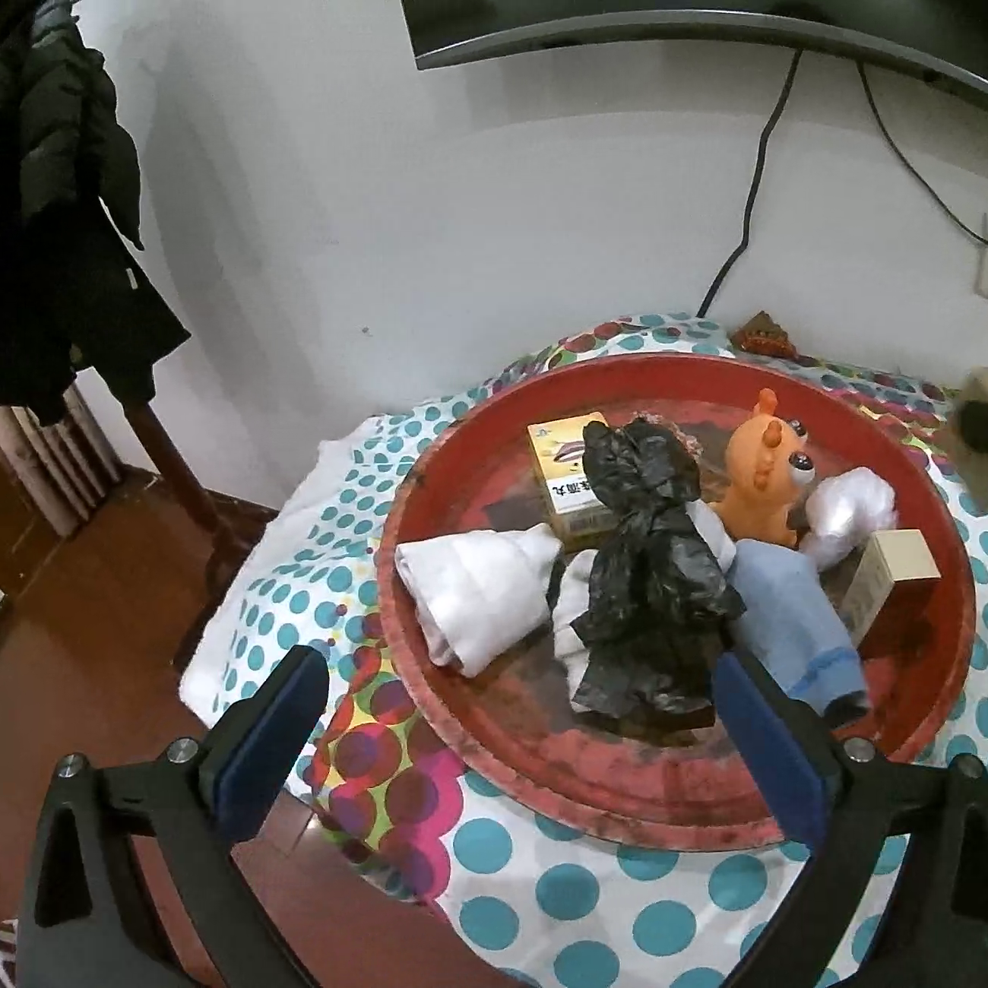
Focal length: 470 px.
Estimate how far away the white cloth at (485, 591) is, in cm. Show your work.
True size ~ 5.7 cm
Opposite edges: (473, 531), (498, 655)
Size in pixels = sqrt((498 - 473)**2 + (655 - 531)**2) = 126 px
Distance = focal length * true size / size in pixels = 470 * 5.7 / 126 = 21.3 cm
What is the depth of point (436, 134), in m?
0.367
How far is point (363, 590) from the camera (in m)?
0.391
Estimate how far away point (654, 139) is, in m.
0.307
